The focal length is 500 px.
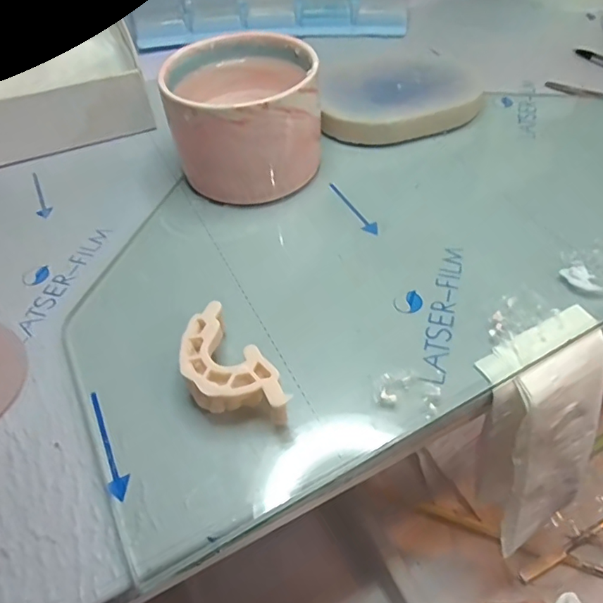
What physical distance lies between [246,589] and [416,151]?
28.1cm

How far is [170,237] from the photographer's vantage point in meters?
0.264

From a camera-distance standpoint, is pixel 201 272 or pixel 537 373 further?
pixel 201 272

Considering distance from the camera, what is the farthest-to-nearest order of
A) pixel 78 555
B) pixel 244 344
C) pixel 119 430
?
pixel 244 344, pixel 119 430, pixel 78 555

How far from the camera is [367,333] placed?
216mm

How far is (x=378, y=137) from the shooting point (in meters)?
0.295

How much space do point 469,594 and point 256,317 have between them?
220 millimetres

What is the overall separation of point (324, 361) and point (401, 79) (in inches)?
8.48

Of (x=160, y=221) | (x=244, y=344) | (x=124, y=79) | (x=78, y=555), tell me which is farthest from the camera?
(x=124, y=79)

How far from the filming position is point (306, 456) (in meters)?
0.183

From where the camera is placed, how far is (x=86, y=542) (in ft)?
0.562

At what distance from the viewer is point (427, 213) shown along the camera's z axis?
0.264 metres

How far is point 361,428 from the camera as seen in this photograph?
0.615ft

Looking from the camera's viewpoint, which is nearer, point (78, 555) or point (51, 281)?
point (78, 555)

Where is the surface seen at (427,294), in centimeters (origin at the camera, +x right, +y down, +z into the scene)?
(5.7, -0.3, 22.7)

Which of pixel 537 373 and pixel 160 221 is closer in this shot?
pixel 537 373

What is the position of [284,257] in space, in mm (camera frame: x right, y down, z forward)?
(-8, -22, 249)

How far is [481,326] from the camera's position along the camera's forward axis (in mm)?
211

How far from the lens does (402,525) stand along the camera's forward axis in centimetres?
32.5

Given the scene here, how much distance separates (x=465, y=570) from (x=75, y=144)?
36.5cm

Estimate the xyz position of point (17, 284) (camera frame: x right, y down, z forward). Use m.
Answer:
(-0.142, -0.009, 0.251)

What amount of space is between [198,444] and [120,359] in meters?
0.056

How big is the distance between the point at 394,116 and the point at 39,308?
0.715 feet
